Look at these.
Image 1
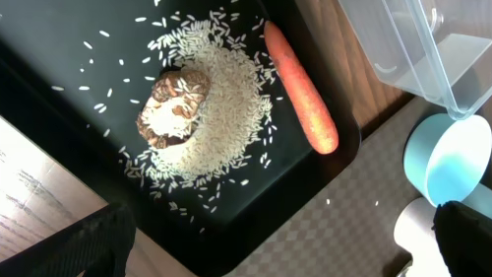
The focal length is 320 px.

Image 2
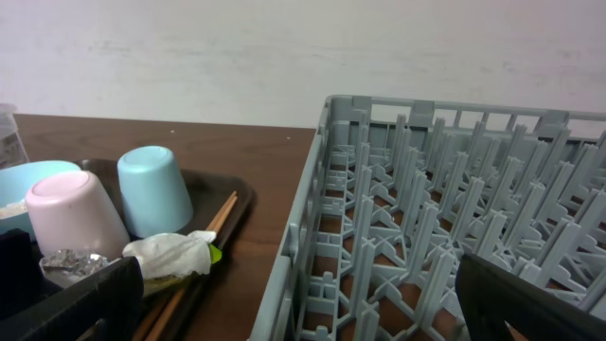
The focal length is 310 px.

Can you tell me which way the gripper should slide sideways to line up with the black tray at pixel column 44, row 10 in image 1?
left
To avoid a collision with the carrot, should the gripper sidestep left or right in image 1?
left
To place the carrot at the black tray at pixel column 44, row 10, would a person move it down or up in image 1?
up
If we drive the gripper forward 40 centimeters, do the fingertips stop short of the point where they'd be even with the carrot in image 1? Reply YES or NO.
NO
